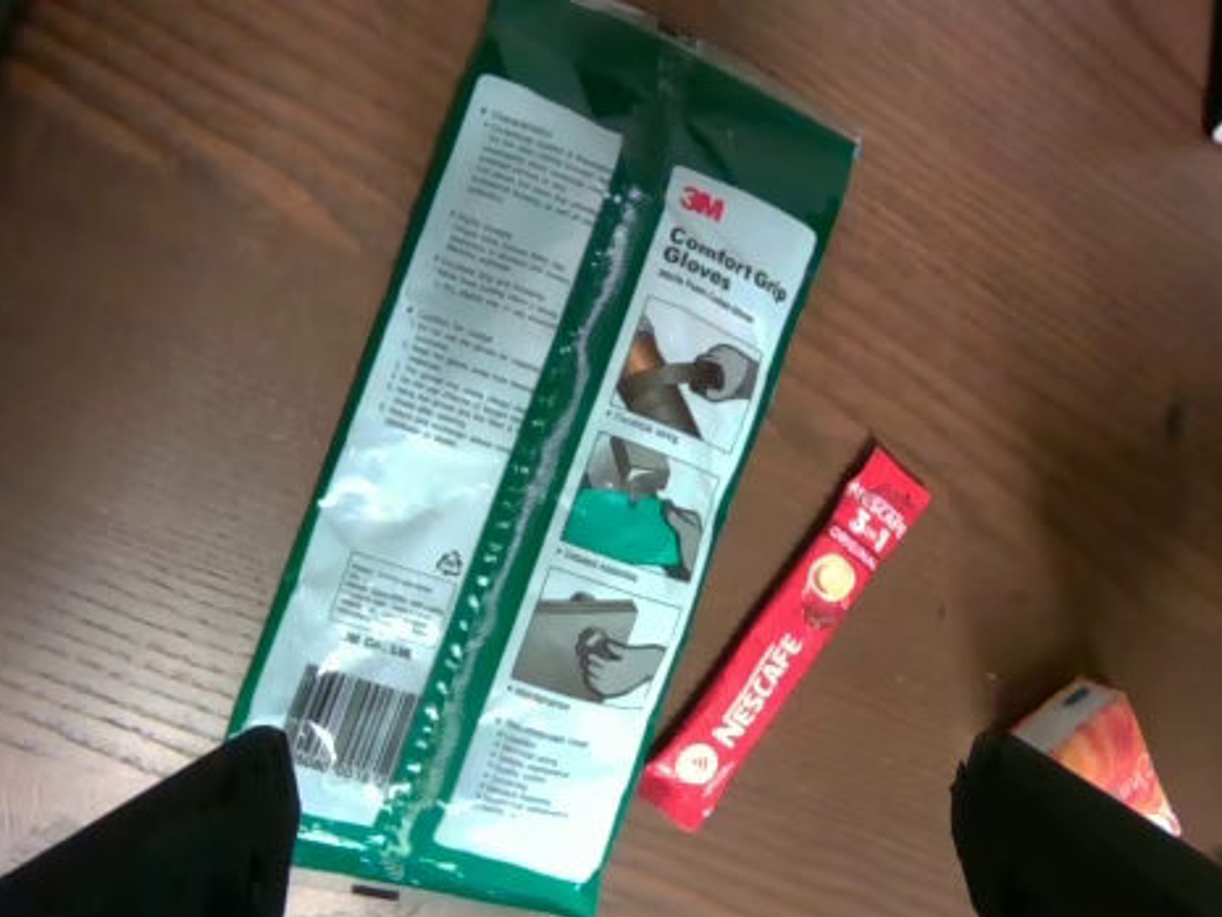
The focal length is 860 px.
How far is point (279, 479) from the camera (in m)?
0.272
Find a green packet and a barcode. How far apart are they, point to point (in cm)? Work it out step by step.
Green packet: pixel (632, 193), depth ≈ 28.3 cm
Barcode: pixel (353, 713), depth ≈ 26.8 cm
Gap in the image plane ≈ 19.0 cm
Depth gap = 28.3 - 26.8 = 1.5 cm
Total distance = sqrt(gap in the image plane^2 + depth gap^2) = sqrt(19.0^2 + 1.5^2) = 19.1 cm
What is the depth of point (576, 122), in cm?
28.0
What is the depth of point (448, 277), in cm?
27.1
